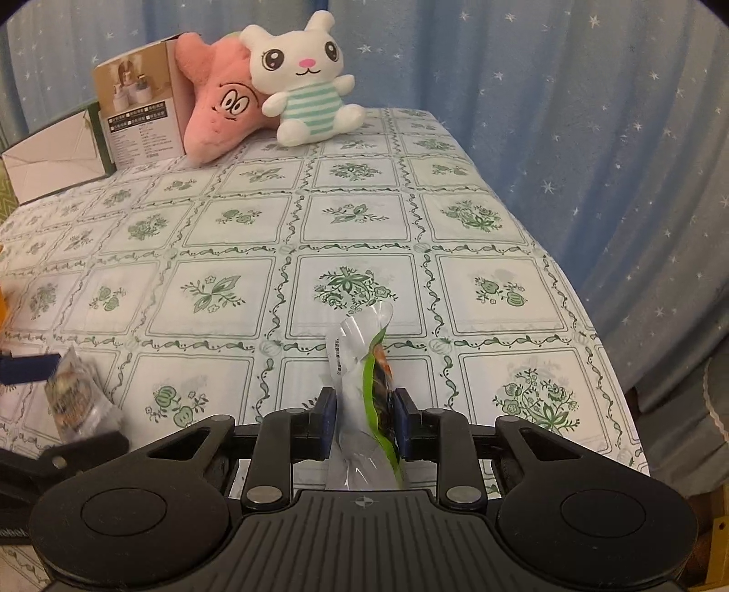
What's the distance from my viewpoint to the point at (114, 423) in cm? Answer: 14.2 centimeters
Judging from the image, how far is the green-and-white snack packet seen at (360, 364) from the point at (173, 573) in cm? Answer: 10.6 centimeters
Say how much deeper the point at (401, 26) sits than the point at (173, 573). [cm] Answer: 37.7 centimeters
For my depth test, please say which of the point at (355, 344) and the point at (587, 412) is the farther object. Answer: the point at (587, 412)
